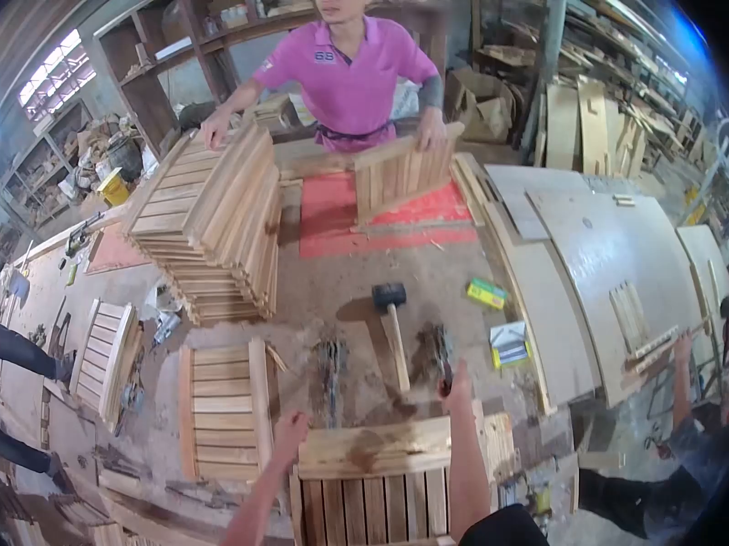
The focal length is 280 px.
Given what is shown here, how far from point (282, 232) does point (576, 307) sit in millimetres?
1073

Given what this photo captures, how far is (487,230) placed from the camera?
93.9 centimetres

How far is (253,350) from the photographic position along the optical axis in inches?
29.48

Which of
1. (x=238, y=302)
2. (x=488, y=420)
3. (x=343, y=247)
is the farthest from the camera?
(x=343, y=247)

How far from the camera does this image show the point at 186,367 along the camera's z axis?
71.5 cm

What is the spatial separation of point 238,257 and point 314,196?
1.780ft

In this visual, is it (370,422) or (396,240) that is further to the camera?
(396,240)

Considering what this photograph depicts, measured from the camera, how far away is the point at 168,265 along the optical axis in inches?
26.81

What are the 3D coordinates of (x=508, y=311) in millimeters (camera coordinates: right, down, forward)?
(454, 118, 793)

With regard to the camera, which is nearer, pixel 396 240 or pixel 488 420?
pixel 488 420

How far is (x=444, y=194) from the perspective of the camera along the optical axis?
1.047m

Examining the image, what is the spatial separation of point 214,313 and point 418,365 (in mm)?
638

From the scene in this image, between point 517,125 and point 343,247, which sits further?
point 517,125

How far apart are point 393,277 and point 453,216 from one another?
351mm

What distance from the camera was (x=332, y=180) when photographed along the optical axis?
1149 millimetres

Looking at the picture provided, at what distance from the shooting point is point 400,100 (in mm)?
2138

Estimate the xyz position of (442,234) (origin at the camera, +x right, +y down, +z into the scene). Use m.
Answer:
(0.275, -0.136, 0.959)

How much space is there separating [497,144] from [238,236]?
2.652 metres

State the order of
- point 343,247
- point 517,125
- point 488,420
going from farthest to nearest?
point 517,125 → point 343,247 → point 488,420

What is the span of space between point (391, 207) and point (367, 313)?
42.6 centimetres

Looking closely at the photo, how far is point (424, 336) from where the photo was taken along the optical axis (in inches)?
30.47

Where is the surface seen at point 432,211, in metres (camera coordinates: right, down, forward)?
(0.253, -0.230, 1.009)

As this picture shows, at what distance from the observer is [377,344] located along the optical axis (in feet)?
2.505
